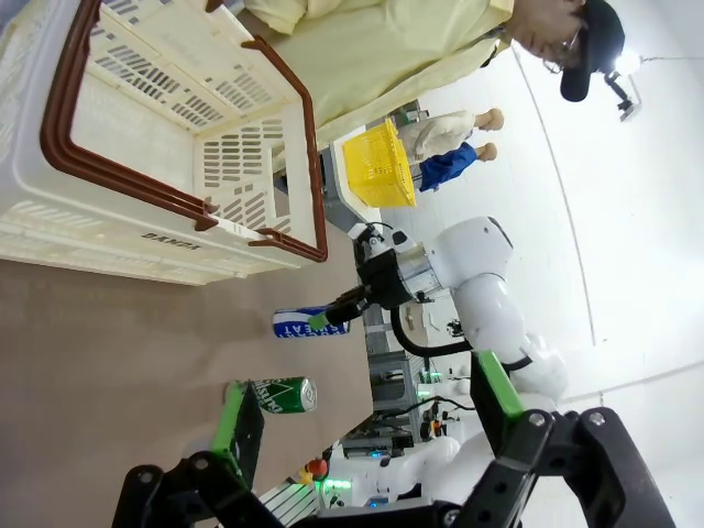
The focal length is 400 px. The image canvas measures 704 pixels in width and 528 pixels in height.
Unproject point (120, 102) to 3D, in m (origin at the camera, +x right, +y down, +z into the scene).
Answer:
(-0.304, -0.220, 0.427)

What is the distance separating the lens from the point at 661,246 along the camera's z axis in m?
3.50

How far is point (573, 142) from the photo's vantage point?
3990 millimetres

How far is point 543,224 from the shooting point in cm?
407.1

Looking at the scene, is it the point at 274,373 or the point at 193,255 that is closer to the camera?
the point at 193,255

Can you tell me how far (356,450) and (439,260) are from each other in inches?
110.97

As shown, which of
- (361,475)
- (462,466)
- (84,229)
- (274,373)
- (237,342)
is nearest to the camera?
(84,229)

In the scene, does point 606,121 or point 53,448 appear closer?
point 53,448

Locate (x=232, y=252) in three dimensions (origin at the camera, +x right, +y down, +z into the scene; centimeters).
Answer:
(-11.8, -1.8, 38.1)

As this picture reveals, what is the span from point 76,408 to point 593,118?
515.5cm

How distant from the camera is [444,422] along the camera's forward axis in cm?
296.7

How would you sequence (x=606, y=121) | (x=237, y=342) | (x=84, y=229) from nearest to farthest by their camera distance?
(x=84, y=229) < (x=237, y=342) < (x=606, y=121)

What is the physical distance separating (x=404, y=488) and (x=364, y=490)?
113 millimetres

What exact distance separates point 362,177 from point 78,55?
1.37 meters

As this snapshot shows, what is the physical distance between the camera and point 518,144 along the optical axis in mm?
4249

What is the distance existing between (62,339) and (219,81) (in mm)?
367

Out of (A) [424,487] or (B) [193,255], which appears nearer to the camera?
(B) [193,255]

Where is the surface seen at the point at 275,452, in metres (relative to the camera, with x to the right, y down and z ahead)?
(-0.137, 0.324, 0.651)

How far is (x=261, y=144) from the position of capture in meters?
0.55

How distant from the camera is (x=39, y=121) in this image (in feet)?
0.49

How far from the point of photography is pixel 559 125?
406.9 centimetres

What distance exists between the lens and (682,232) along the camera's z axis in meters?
3.39

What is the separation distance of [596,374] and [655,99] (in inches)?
134.28
